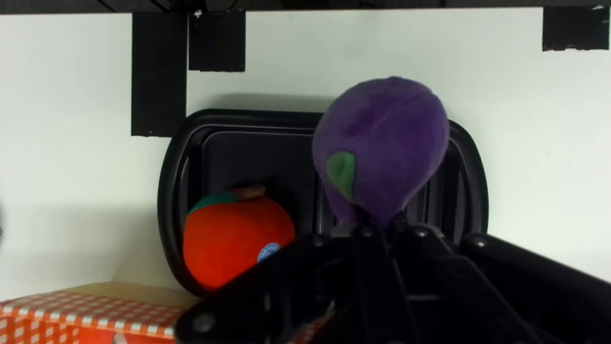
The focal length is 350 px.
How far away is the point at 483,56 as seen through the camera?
0.932 ft

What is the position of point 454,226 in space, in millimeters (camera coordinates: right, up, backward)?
(115, -42, -274)

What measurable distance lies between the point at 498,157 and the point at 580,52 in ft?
0.335

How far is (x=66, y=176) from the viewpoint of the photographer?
320 millimetres

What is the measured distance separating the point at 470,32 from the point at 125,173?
0.319 metres

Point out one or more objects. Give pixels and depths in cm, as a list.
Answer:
- black tray (164,200): 29.0 cm
- red-orange round plush toy (233,239): 24.1 cm
- purple plush toy (384,138): 13.9 cm

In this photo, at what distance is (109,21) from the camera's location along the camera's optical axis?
306mm

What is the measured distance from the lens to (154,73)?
306 mm

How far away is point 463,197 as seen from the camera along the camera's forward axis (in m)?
0.270

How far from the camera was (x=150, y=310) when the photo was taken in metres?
0.246

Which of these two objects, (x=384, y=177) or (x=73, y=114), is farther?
(x=73, y=114)

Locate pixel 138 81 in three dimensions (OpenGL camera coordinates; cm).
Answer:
(-14.8, 8.0, -30.8)

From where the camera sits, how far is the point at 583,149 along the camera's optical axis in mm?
285

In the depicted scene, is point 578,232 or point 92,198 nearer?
point 578,232

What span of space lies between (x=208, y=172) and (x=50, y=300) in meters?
0.143

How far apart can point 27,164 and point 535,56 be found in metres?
0.450

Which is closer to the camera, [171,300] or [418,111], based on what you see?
[418,111]

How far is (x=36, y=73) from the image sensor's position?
31.4 centimetres
